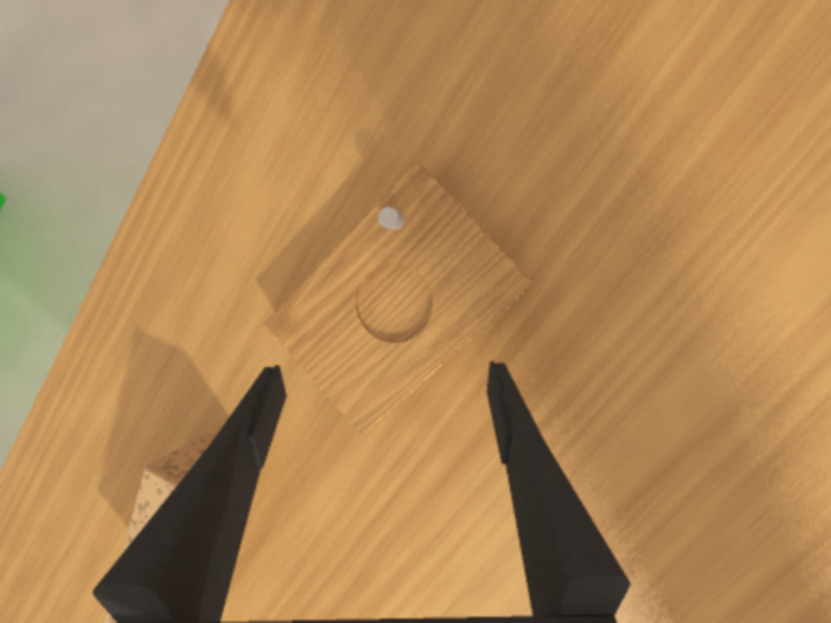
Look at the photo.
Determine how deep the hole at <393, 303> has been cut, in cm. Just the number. 0.3
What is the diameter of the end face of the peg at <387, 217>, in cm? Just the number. 0.9
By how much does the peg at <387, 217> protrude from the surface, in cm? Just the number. 1.1
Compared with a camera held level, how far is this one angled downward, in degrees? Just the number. 75
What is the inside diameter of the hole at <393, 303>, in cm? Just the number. 3.7
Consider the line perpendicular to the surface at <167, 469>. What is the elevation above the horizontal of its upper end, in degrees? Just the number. 1
